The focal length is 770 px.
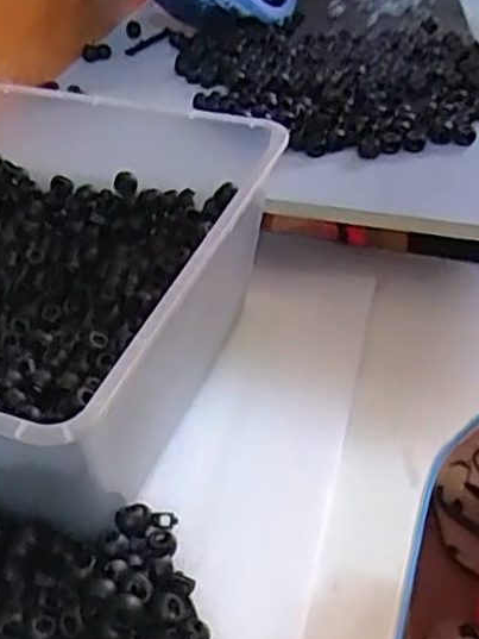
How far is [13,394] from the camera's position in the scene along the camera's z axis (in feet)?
1.439

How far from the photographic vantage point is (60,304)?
1.818ft

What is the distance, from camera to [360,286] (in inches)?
25.97

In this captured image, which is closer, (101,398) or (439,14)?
(101,398)

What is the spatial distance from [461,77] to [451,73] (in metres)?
0.011

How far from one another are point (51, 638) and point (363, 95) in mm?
535

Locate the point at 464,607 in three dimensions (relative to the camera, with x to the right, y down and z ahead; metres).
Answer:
(0.326, 0.421, 1.116)

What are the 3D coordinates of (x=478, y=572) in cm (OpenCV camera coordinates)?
(35.1, 37.6, 113.8)

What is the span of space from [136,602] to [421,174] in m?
0.415

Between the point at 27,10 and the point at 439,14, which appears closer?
the point at 439,14

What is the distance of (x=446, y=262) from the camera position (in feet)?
2.167

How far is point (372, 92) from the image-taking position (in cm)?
72.2

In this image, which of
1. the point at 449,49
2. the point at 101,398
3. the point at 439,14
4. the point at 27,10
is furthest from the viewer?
the point at 27,10

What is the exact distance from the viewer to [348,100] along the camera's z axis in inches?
28.00

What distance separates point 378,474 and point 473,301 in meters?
0.211

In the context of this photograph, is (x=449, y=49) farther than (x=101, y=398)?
Yes

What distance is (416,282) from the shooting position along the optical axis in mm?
663

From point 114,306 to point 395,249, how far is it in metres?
0.261

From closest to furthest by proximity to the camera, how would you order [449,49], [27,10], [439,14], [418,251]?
[418,251] < [449,49] < [439,14] < [27,10]

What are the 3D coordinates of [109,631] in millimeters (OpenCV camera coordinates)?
(-67, 160, 381)

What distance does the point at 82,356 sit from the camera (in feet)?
1.628

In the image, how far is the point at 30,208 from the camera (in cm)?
60.4

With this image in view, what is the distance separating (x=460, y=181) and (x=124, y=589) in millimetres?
409
